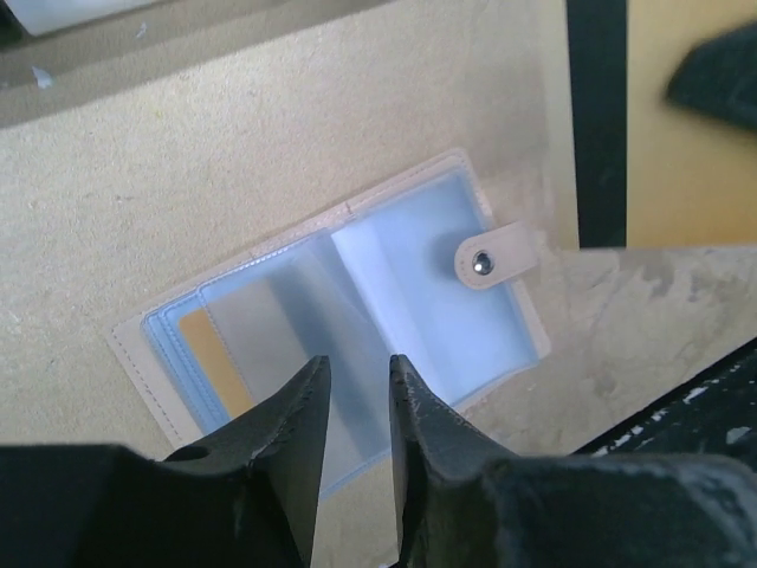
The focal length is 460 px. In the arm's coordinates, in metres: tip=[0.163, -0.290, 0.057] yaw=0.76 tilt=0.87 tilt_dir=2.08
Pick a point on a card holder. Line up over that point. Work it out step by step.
Card holder: pixel (358, 286)
Going straight down, the gripper lands at: (333, 349)
Gap right in the image ≈ 0.011 m
Gap up in the image ≈ 0.026 m
Image right, in the arm's axes = (cos(yaw), sin(yaw)) = (cos(0.76), sin(0.76)) = (0.725, 0.689)
Image up, in the arm's axes = (-sin(yaw), cos(yaw)) = (-0.689, 0.725)
Move = gap right * image right + gap up * image up = 0.011 * (0.725, 0.689) + 0.026 * (-0.689, 0.725) = (-0.010, 0.026) m
Target = tip + move = (0.163, -0.290) + (-0.010, 0.026) = (0.153, -0.264) m
Length of the move = sqrt((-0.010)^2 + 0.026^2) = 0.028 m
Lined up before moving (within 0.02 m)? 0.028 >= 0.02, so no
